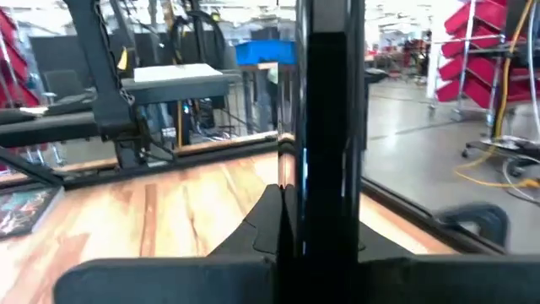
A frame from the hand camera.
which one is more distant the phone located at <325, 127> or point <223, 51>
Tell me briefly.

Point <223, 51> is further.

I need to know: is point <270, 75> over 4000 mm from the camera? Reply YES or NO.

NO.

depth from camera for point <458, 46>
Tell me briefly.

It's about 3364 mm away.

